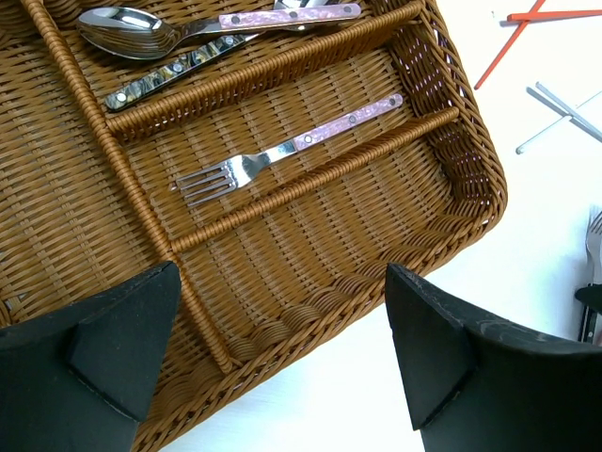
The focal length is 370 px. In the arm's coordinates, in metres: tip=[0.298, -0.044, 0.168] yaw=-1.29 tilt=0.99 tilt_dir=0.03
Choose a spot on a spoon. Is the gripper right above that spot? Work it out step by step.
Spoon: pixel (132, 34)
Going straight down, the gripper lands at: (221, 261)
Gap right in the image ~ -0.068 m
Gap up in the image ~ 0.157 m
Image right, in the arm's axes = (cos(yaw), sin(yaw)) = (cos(-1.29), sin(-1.29)) = (0.277, -0.961)
Image up, in the arm's axes = (-sin(yaw), cos(yaw)) = (0.961, 0.277)
Move = gap right * image right + gap up * image up = -0.068 * (0.277, -0.961) + 0.157 * (0.961, 0.277) = (0.132, 0.109) m
Goal = tip + move = (0.298, -0.044) + (0.132, 0.109) = (0.430, 0.065) m
Distance to move = sqrt(0.132**2 + 0.109**2) = 0.171 m
Lined up (within 0.02 m)? 0.171 >= 0.02, so no
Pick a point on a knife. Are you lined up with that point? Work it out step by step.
Knife: pixel (169, 75)
Going straight down, the gripper lands at: (221, 261)
Gap right in the image ~ -0.043 m
Gap up in the image ~ 0.136 m
Image right, in the arm's axes = (cos(yaw), sin(yaw)) = (cos(-1.29), sin(-1.29)) = (0.277, -0.961)
Image up, in the arm's axes = (-sin(yaw), cos(yaw)) = (0.961, 0.277)
Move = gap right * image right + gap up * image up = -0.043 * (0.277, -0.961) + 0.136 * (0.961, 0.277) = (0.119, 0.079) m
Goal = tip + move = (0.298, -0.044) + (0.119, 0.079) = (0.417, 0.035) m
Distance to move = sqrt(0.119**2 + 0.079**2) = 0.143 m
Lined up (within 0.02 m)? 0.143 >= 0.02, so no
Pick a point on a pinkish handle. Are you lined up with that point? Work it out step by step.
Pinkish handle: pixel (346, 122)
Going straight down, the gripper lands at: (221, 261)
Gap right in the image ~ 0.101 m
Gap up in the image ~ 0.117 m
Image right, in the arm's axes = (cos(yaw), sin(yaw)) = (cos(-1.29), sin(-1.29)) = (0.277, -0.961)
Image up, in the arm's axes = (-sin(yaw), cos(yaw)) = (0.961, 0.277)
Move = gap right * image right + gap up * image up = 0.101 * (0.277, -0.961) + 0.117 * (0.961, 0.277) = (0.140, -0.065) m
Goal = tip + move = (0.298, -0.044) + (0.140, -0.065) = (0.438, -0.109) m
Distance to move = sqrt(0.140**2 + (-0.065)**2) = 0.154 m
Lined up (within 0.02 m)? 0.154 >= 0.02, so no
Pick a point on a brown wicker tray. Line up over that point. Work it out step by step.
Brown wicker tray: pixel (471, 160)
Going straight down, the gripper lands at: (221, 261)
Gap right in the image ~ 0.207 m
Gap up in the image ~ 0.086 m
Image right, in the arm's axes = (cos(yaw), sin(yaw)) = (cos(-1.29), sin(-1.29)) = (0.277, -0.961)
Image up, in the arm's axes = (-sin(yaw), cos(yaw)) = (0.961, 0.277)
Move = gap right * image right + gap up * image up = 0.207 * (0.277, -0.961) + 0.086 * (0.961, 0.277) = (0.140, -0.175) m
Goal = tip + move = (0.298, -0.044) + (0.140, -0.175) = (0.438, -0.219) m
Distance to move = sqrt(0.140**2 + (-0.175)**2) = 0.224 m
Lined up before moving (within 0.02 m)? 0.224 >= 0.02, so no
